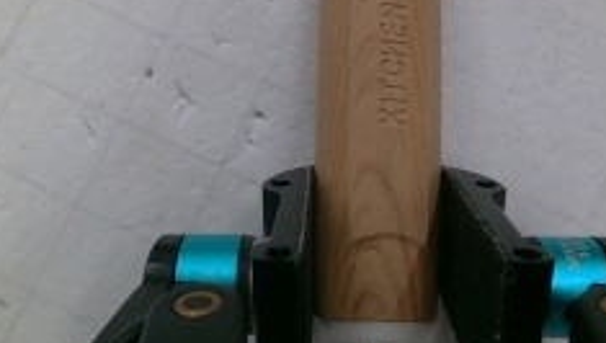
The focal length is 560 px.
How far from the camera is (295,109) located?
0.12 metres

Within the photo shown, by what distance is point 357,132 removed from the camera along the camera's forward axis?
86 mm

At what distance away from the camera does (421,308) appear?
0.08 m

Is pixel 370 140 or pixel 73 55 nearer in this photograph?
pixel 370 140

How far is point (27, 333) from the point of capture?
0.11 meters

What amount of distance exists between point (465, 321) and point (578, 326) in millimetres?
17

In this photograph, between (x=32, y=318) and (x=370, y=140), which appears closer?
(x=370, y=140)

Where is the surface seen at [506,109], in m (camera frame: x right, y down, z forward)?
(0.042, -0.013, 0.114)

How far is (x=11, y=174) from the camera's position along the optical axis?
0.12 metres

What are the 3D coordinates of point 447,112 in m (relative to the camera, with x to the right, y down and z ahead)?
(0.030, -0.012, 0.115)

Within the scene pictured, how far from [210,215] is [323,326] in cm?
4.0

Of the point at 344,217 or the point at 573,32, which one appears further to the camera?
the point at 573,32

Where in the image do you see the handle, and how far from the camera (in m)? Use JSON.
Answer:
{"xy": [377, 76], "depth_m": 0.088}

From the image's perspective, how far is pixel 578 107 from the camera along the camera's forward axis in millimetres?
114

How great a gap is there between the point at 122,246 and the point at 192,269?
4.5cm

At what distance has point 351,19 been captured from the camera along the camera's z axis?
9.1 centimetres

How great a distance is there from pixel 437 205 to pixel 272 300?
0.109 ft

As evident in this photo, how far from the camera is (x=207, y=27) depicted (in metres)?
0.12
